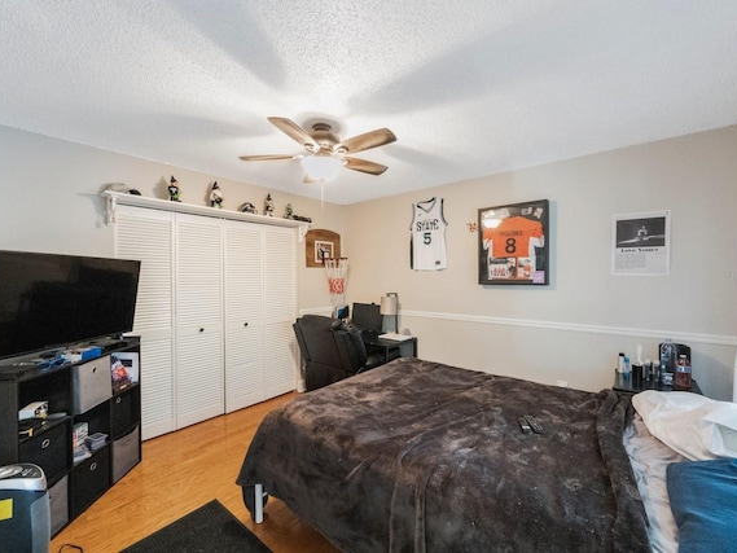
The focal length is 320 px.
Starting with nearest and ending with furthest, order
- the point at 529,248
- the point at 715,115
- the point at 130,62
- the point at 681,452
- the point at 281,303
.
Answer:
the point at 681,452, the point at 130,62, the point at 715,115, the point at 529,248, the point at 281,303

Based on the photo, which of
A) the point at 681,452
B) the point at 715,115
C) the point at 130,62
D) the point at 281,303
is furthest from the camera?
the point at 281,303

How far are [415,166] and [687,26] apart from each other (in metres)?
1.93

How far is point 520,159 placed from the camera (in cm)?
299

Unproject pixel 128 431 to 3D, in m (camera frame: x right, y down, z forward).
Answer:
(-1.81, 1.17, 2.37)

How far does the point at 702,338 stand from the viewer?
244 cm

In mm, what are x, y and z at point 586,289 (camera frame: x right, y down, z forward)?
(1928, 114, 2901)

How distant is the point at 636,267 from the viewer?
8.77ft

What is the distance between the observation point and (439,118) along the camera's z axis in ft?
7.09

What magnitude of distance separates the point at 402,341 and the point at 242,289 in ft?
6.19

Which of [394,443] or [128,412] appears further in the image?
[128,412]

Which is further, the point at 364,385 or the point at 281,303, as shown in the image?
the point at 281,303

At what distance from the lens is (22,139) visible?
2.22 metres

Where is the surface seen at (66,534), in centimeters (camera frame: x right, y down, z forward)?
(-171, 146, 176)

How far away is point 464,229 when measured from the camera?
11.9 feet

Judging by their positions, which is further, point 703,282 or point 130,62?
point 703,282

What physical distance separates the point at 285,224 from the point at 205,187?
97cm

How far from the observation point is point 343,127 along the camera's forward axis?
2.24 m

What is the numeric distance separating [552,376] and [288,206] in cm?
334

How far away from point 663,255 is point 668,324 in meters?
0.54

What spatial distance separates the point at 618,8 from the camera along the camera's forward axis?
130 centimetres

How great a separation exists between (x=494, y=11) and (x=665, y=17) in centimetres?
72

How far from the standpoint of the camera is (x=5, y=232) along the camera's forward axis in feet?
7.02
